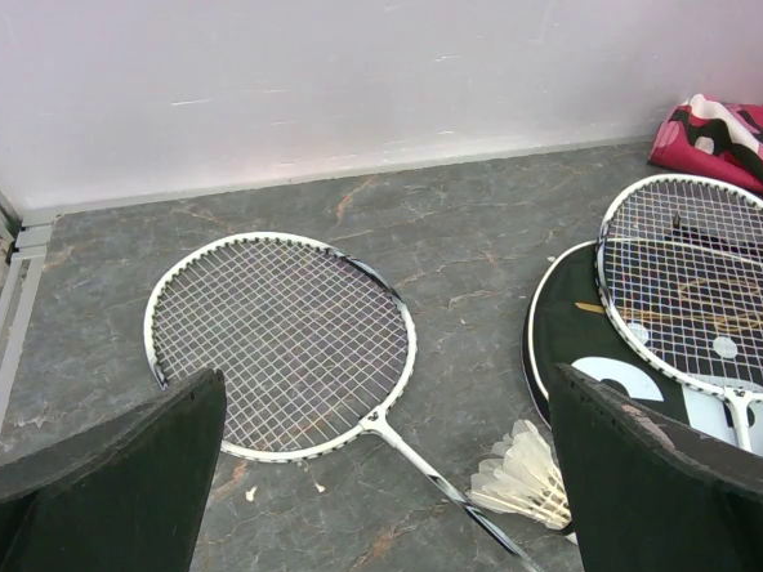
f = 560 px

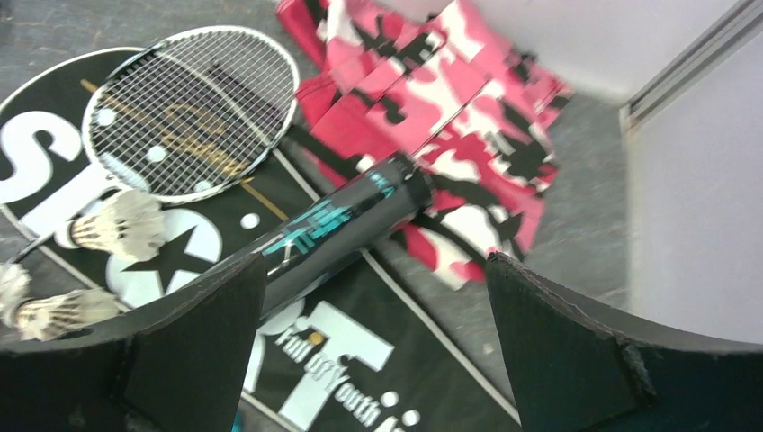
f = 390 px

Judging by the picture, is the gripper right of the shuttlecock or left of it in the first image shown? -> left
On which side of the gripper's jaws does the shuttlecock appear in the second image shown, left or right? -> left
